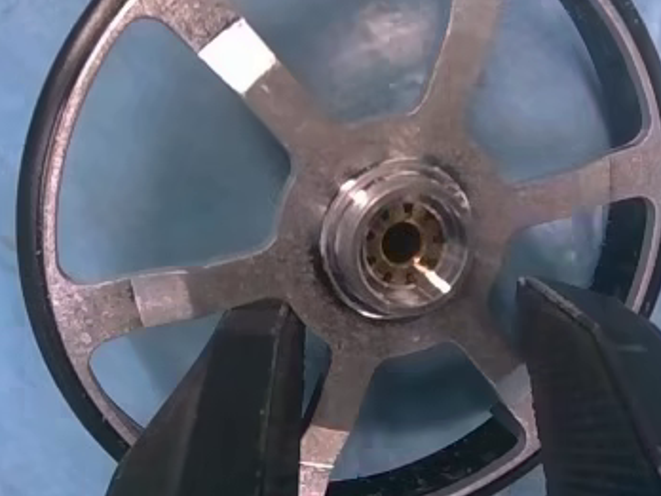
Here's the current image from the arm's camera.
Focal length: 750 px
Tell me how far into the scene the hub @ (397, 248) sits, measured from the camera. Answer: 8.9 centimeters
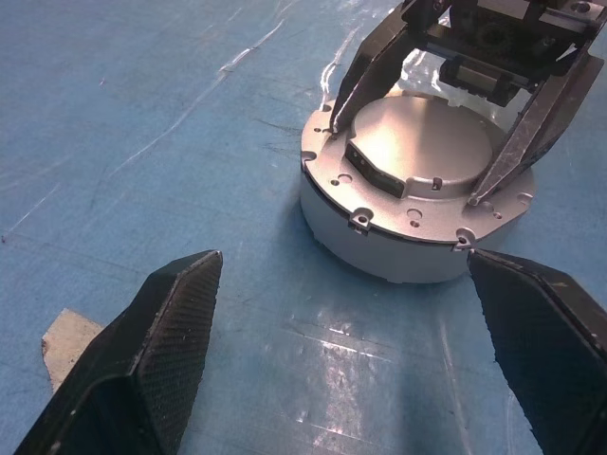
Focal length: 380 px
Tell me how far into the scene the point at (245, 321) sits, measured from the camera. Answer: 14.0 centimeters
